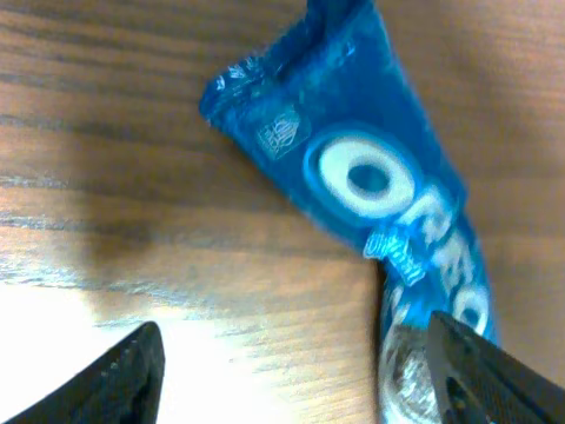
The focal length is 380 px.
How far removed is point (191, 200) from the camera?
128 millimetres

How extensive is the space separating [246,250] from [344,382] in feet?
0.226

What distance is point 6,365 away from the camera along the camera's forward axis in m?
0.114

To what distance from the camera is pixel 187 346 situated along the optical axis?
0.432 feet

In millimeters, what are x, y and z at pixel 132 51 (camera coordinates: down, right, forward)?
(-50, -47, 119)

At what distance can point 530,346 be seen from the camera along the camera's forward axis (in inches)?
7.42

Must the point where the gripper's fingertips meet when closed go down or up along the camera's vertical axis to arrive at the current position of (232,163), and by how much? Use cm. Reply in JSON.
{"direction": "up", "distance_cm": 5.1}

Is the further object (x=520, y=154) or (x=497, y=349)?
(x=520, y=154)

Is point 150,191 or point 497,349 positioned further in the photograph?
point 150,191

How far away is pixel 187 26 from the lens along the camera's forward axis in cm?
12.3

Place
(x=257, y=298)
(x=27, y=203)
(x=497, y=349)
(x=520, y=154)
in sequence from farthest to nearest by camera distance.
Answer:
(x=520, y=154), (x=257, y=298), (x=27, y=203), (x=497, y=349)

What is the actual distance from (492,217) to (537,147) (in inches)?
1.65

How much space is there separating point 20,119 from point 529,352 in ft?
0.771

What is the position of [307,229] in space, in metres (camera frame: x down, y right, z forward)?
(0.006, 0.009, 0.143)

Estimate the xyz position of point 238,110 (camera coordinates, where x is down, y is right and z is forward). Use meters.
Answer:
(-0.030, -0.013, 0.113)

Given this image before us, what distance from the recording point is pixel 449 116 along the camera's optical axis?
0.160m

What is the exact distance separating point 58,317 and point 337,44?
11.6cm

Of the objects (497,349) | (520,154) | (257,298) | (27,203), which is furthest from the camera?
(520,154)

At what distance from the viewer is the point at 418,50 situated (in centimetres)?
15.3

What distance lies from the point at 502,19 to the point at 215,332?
0.584 feet

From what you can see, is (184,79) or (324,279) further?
(324,279)

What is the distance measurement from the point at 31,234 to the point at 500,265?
0.189m

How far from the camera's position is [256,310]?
5.46 inches

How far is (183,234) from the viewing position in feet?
0.421

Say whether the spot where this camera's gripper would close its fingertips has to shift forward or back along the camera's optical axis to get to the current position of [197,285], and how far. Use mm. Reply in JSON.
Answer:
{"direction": "forward", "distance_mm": 36}

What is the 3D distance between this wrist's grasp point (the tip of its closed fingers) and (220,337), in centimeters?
4.7

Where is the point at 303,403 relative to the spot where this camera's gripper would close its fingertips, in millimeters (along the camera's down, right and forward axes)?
(40, 7, 53)
